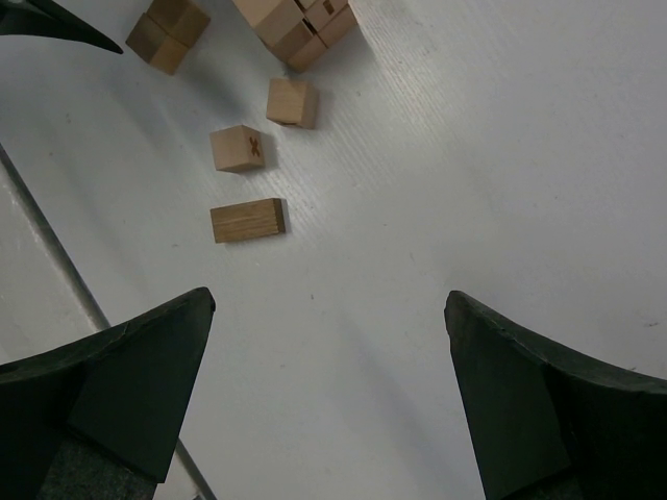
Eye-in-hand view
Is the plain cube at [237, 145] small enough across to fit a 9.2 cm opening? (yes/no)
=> Yes
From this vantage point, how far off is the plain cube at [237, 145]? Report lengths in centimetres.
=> 31.6 cm
